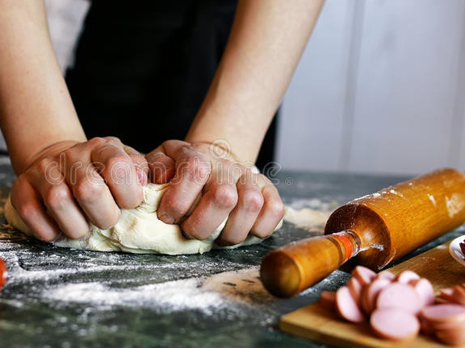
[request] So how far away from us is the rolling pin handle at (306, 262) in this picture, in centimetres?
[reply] 46.1 centimetres
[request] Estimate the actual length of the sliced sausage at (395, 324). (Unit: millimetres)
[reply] 24 millimetres
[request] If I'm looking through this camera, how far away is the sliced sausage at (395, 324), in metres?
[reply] 0.428 metres
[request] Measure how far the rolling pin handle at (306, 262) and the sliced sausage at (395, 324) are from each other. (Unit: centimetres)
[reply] 5.7 centimetres
